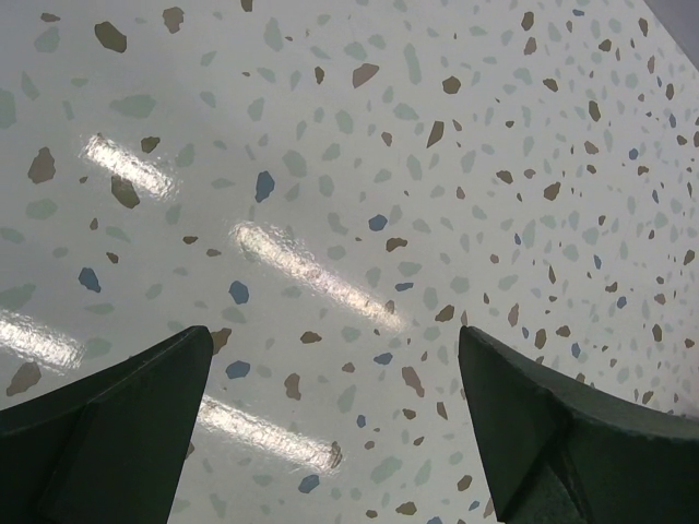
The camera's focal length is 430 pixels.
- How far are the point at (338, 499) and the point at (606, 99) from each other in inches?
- 17.7 in.
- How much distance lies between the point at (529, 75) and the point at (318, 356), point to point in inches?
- 12.3 in.
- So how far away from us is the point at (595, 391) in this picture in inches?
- 3.4 in.
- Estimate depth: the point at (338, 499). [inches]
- 12.3 in.
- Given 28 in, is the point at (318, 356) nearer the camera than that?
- Yes.
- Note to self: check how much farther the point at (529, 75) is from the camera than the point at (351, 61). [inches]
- 2.8 in.
